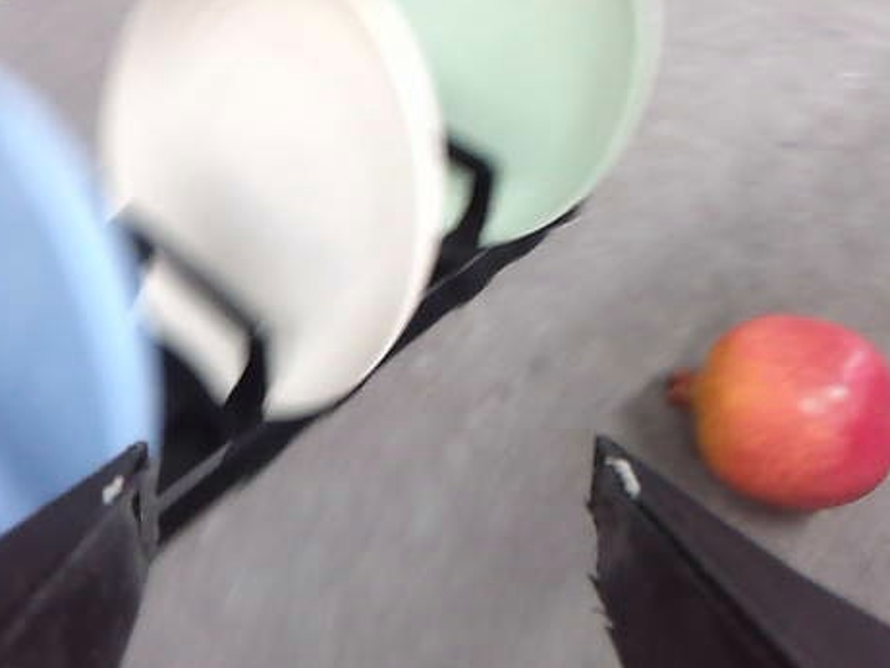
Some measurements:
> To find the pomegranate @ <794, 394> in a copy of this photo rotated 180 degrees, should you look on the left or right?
Left
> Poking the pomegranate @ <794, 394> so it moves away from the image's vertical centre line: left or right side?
Left
